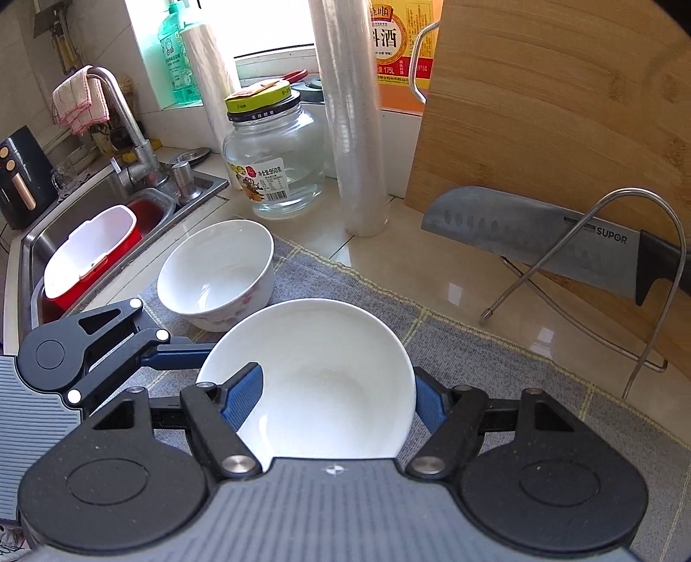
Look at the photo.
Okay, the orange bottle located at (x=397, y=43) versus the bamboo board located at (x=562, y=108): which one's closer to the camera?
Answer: the bamboo board
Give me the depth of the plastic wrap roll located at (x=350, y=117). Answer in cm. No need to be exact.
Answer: 23 cm
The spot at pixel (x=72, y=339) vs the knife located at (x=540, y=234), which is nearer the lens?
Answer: the spot at pixel (x=72, y=339)
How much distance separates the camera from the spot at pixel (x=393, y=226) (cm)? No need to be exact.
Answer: 33 cm
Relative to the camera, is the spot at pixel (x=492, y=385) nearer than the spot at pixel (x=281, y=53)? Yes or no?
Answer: yes
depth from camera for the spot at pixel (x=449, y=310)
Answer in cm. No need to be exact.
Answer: 25 cm
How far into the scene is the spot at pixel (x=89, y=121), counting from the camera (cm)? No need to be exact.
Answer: 42 cm
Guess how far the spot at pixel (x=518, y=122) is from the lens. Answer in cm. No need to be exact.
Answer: 17 cm
